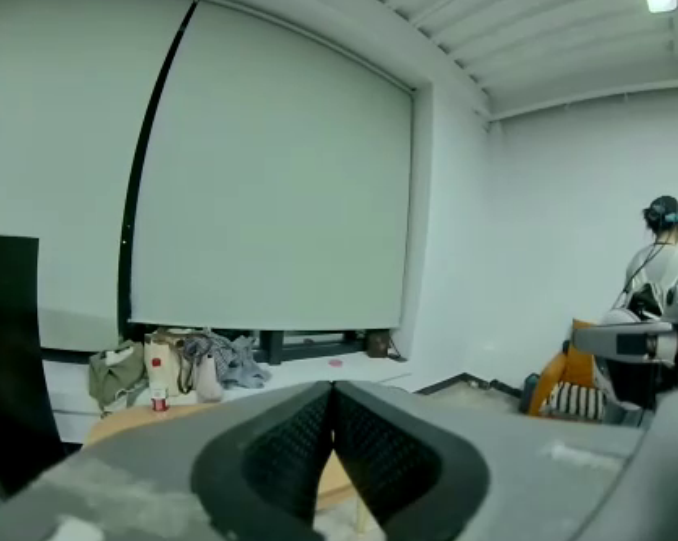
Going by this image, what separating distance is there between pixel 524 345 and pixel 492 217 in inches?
47.92

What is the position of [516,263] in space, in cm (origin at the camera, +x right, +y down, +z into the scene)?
(161.2, -4.9, 197.2)

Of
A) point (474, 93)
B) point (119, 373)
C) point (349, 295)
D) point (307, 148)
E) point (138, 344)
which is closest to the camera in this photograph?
point (119, 373)

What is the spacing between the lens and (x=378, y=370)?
1569mm

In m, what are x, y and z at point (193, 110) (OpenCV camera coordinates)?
(-0.726, -0.806, 0.964)

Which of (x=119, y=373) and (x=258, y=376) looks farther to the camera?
(x=258, y=376)

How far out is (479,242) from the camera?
2028mm

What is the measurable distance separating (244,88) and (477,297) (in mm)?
2403

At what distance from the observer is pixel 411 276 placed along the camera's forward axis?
171.5 cm

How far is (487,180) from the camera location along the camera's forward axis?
81.02 inches

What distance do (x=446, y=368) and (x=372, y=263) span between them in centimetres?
119.7

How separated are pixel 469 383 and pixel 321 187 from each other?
2.19 m

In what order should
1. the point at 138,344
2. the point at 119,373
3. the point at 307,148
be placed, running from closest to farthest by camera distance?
the point at 119,373, the point at 138,344, the point at 307,148

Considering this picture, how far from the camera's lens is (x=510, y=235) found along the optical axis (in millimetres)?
2015

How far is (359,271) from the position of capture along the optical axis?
158.0 cm

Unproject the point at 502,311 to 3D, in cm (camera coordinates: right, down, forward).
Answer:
(151.0, 39.5, 205.2)

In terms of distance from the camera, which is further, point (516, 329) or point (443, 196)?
point (516, 329)

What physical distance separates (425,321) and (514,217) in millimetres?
1330

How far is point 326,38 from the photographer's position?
4.026ft

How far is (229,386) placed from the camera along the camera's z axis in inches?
41.94

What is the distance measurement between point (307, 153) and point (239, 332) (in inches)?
44.36

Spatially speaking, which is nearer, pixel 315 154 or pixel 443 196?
pixel 315 154

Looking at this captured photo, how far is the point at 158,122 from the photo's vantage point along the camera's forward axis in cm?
89.0
